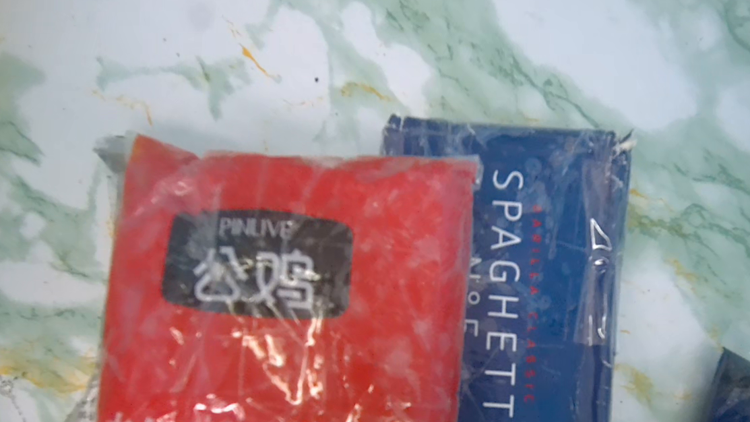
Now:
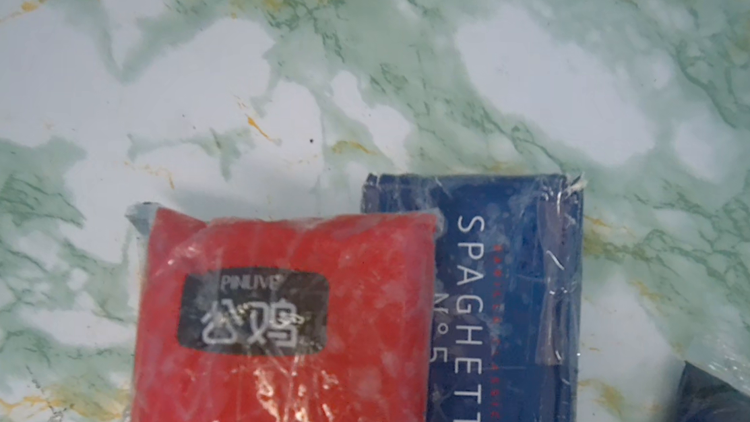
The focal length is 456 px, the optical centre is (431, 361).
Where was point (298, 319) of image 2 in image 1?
[315, 275]
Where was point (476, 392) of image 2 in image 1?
[510, 371]
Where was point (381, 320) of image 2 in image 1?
[413, 282]
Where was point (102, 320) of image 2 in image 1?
[62, 275]
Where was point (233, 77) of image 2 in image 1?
out of view
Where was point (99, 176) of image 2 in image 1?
[62, 104]
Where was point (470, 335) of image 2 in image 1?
[504, 307]
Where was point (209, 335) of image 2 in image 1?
[204, 290]
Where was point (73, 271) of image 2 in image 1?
[28, 215]
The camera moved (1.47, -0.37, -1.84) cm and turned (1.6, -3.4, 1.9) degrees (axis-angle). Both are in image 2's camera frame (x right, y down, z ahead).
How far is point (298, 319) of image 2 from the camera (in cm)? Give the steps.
Same point in image 1: (315, 275)
Lens distortion: small
With the camera's turn undone = (315, 275) rotated by (-1.6, 3.4, -1.9) degrees = (341, 293)
Disparity in x = 341 - 298 = 43 px
Pixels from centre = 341 - 431 = -90 px
Depth = (focal length × move right - pixels from centre × move ahead) / disparity = (456 × 1.47 - (-90) × (-1.84)) / 43 = (670.32 - 165.6) / 43 = 504.72 / 43 = 11.7 cm
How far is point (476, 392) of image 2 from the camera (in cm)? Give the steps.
Same point in image 1: (510, 371)
Lens distortion: small
With the camera's turn undone = (510, 371) rotated by (-1.6, 3.4, -1.9) degrees = (539, 381)
Disparity in x = 539 - 476 = 63 px
Pixels from centre = 539 - 431 = 108 px
Depth = (focal length × move right - pixels from centre × move ahead) / disparity = (456 × 1.47 - 108 × (-1.84)) / 63 = (670.32 - (-198.72)) / 63 = 869.04 / 63 = 13.8 cm
